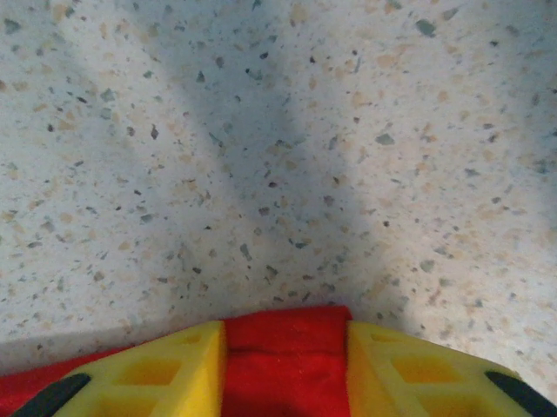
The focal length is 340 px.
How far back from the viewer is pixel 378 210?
0.284 feet

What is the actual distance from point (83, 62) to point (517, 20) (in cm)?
10.2

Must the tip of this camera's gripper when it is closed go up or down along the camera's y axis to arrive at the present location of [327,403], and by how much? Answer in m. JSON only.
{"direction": "down", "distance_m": 0.019}

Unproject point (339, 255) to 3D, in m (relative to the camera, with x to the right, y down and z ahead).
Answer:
(0.016, 0.011, 0.089)

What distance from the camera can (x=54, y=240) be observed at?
0.09m

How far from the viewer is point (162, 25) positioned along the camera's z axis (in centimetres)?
7.9

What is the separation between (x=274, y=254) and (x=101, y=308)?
51mm

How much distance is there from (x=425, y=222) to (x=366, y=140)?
0.086ft

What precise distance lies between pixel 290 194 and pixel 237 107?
2.5 cm

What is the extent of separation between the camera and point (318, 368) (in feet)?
0.30

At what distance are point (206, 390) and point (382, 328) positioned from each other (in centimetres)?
4.4

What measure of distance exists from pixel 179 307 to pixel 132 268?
1.7 cm

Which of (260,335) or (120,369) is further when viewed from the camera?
(260,335)

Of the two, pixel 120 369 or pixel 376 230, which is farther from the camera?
pixel 376 230

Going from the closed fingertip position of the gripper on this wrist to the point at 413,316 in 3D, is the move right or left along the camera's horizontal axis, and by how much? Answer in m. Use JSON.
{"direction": "right", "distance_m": 0.035}

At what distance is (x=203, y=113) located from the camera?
0.271 ft

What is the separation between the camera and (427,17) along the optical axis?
0.08m

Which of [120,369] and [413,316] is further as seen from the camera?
[413,316]

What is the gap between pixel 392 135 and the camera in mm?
83

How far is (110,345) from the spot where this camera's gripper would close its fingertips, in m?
0.05

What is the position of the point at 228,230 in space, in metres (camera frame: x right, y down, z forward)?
(-0.013, 0.005, 0.088)

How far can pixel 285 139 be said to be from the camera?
3.29 inches

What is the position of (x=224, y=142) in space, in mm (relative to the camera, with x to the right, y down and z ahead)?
(-14, -17, 84)

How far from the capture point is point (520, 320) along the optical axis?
92mm

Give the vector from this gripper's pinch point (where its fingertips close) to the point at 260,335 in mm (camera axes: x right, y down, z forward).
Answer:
(-7, -1, -1)
